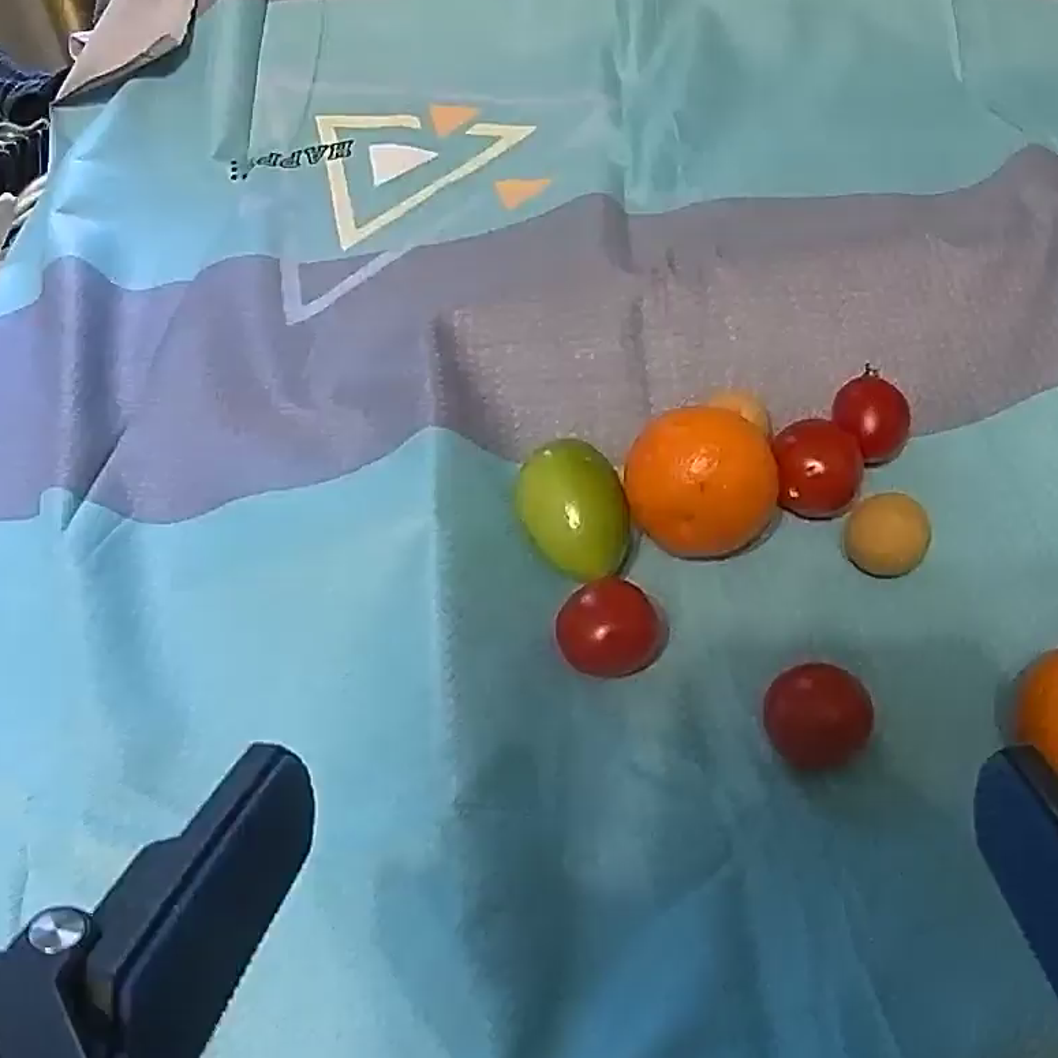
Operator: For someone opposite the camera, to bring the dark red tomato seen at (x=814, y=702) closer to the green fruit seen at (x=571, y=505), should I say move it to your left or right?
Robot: right
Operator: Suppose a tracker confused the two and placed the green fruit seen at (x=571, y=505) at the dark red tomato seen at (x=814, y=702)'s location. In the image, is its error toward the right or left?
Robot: right
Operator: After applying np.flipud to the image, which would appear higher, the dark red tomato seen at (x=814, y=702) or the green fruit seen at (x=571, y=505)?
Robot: the dark red tomato
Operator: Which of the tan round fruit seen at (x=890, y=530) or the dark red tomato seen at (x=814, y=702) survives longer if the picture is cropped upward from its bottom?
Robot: the tan round fruit
